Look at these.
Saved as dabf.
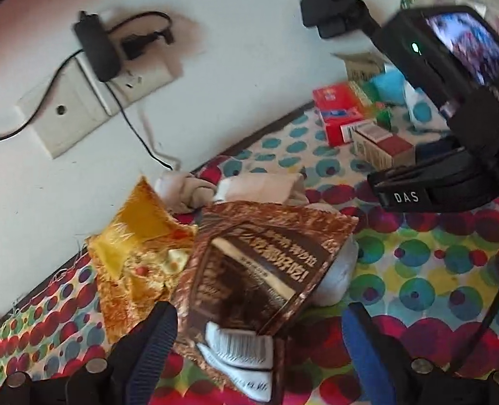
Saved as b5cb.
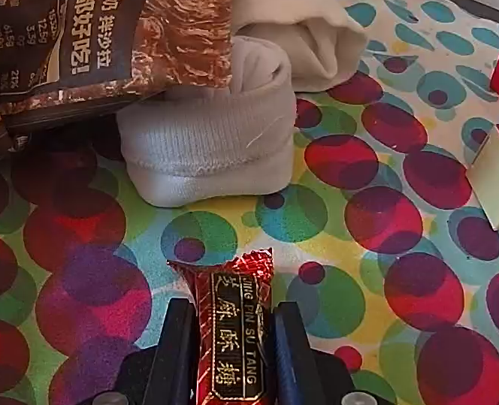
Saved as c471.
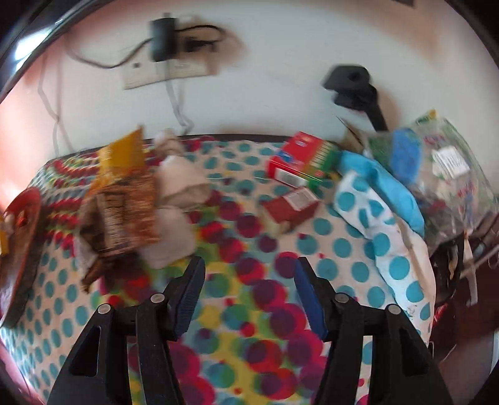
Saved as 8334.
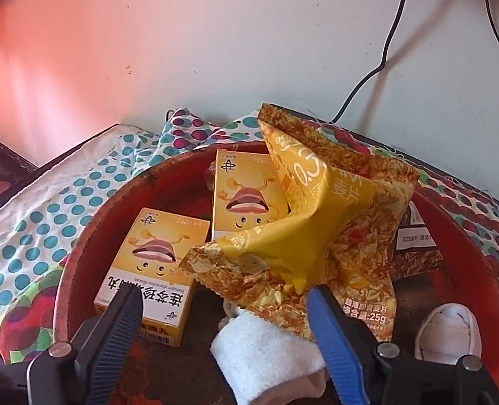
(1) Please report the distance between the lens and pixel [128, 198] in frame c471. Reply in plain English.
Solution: The depth of pixel [128, 198] in frame c471 is 149 mm.
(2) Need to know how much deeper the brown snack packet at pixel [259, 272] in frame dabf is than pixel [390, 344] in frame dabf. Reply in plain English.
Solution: Measured from the camera, the brown snack packet at pixel [259, 272] in frame dabf sits behind pixel [390, 344] in frame dabf by 72 mm.
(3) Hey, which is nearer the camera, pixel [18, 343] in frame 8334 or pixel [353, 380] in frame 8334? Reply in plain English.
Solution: Of pixel [18, 343] in frame 8334 and pixel [353, 380] in frame 8334, the one in front from the camera's view is pixel [353, 380] in frame 8334.
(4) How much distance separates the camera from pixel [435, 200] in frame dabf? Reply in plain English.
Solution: In camera coordinates, pixel [435, 200] in frame dabf has a depth of 131 mm.
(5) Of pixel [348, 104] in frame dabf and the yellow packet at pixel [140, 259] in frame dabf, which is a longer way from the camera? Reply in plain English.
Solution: Of the two, pixel [348, 104] in frame dabf and the yellow packet at pixel [140, 259] in frame dabf, the farther is pixel [348, 104] in frame dabf.
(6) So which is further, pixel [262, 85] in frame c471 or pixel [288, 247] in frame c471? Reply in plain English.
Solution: For pixel [262, 85] in frame c471 versus pixel [288, 247] in frame c471, the deeper object is pixel [262, 85] in frame c471.
